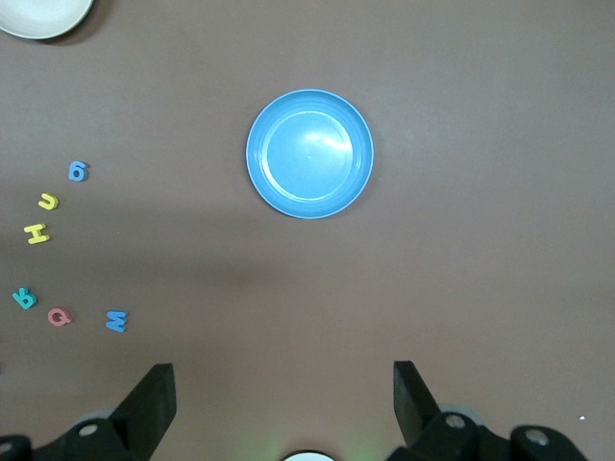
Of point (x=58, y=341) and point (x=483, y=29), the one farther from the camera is point (x=58, y=341).
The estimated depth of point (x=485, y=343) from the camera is 26 inches.
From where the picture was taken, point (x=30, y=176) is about 24 inches away.
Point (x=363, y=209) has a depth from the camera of 24 inches.
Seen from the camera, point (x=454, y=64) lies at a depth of 22 inches.
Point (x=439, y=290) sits 25 inches from the camera.
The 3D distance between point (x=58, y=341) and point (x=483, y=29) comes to 35 inches.
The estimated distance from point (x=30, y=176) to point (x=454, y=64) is 28 inches.
